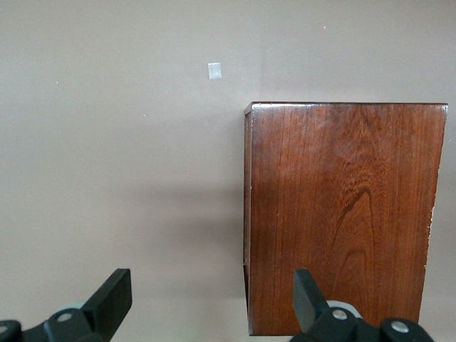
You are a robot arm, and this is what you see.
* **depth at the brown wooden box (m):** 0.376
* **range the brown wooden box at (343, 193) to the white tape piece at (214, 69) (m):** 0.344
